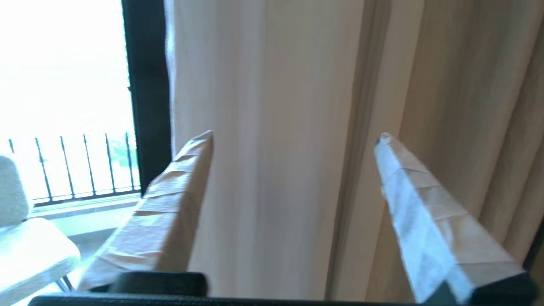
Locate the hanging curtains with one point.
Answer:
(272, 127)

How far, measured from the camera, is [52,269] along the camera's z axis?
43.90 inches

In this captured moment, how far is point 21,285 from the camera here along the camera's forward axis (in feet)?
3.44
